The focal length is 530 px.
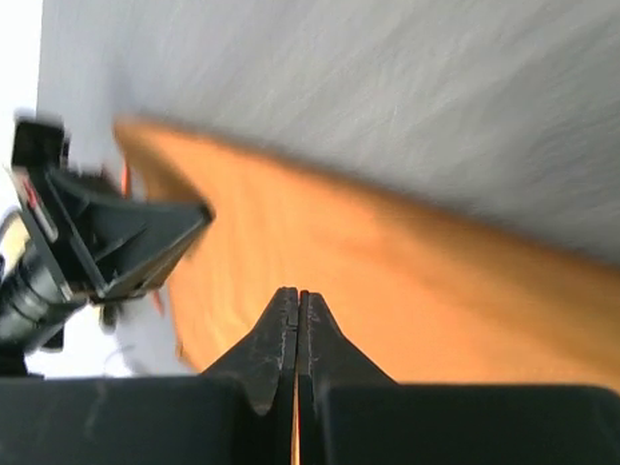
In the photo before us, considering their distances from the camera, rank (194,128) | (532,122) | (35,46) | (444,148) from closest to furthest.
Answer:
1. (532,122)
2. (444,148)
3. (194,128)
4. (35,46)

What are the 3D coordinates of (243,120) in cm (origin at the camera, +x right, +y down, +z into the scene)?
(-3.5, -5.9, 27.8)

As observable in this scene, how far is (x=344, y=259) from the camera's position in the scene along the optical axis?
0.773ft

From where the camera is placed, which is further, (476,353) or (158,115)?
(158,115)

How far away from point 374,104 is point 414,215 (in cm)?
4.3

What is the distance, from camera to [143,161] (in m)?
0.423

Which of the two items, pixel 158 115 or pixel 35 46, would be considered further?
pixel 35 46

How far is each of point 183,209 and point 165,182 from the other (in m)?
0.072

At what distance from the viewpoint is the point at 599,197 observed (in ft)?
0.432

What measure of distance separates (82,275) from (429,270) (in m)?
0.247

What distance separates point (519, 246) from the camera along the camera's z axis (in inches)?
6.14

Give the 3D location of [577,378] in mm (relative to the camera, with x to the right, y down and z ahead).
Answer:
(78, 43, 151)

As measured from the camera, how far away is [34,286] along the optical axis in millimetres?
364

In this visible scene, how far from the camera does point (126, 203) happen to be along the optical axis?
1.158 ft

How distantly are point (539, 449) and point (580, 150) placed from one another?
11.9 cm

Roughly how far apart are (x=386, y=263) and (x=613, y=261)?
0.299 ft

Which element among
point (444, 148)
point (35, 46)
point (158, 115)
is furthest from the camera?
point (35, 46)

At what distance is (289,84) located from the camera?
0.232 m

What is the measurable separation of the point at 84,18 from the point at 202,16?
252 mm

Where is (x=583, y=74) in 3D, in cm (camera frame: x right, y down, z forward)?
(6.6, -3.8, 12.7)

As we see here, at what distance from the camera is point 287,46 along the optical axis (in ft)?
0.737

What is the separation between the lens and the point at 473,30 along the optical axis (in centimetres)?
14.8

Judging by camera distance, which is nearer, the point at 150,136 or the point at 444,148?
the point at 444,148
